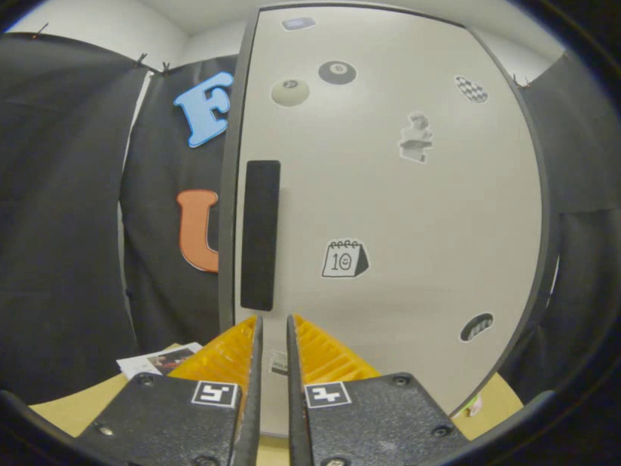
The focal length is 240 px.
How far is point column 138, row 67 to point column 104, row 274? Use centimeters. Somewhere around 115 cm.
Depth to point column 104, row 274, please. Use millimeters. The depth is 675 mm.
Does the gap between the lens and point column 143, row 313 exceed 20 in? yes
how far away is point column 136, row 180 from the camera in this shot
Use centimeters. 81 cm, roughly.
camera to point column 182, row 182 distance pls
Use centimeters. Maybe 86 cm.
